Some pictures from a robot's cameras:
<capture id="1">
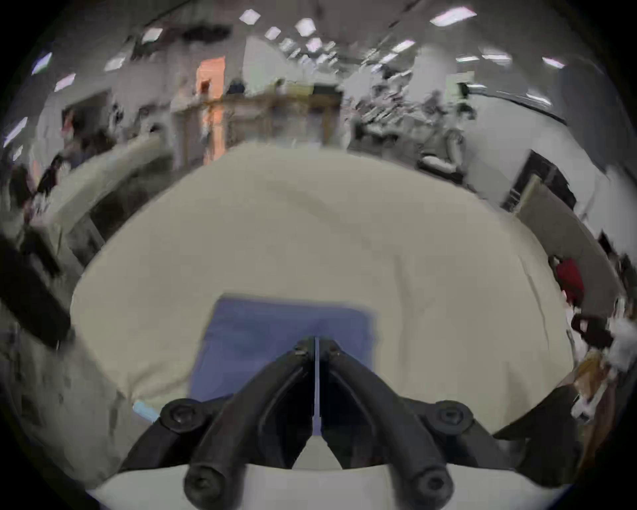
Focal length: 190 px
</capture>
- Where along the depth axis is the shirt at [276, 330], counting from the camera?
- 25.2 cm
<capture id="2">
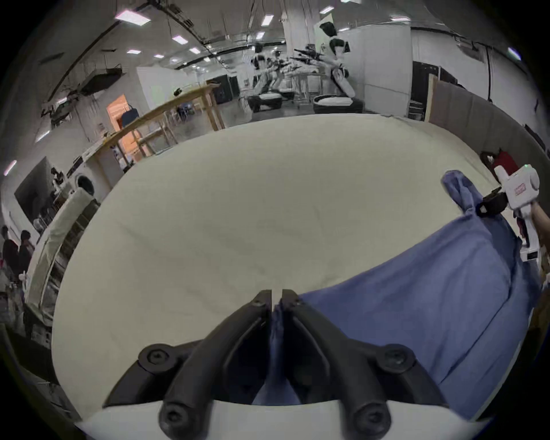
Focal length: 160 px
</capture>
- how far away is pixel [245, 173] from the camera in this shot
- 35.7 cm
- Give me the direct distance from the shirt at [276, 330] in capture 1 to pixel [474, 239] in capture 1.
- 66.9 cm
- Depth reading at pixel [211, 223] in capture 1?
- 40.0 cm
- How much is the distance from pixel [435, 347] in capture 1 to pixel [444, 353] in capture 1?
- 2.1 cm
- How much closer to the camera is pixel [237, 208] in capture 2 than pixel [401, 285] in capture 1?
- 5.3 cm
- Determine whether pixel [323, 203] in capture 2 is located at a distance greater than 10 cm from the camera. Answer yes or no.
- Yes
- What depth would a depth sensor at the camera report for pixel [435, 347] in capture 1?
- 24.6 cm
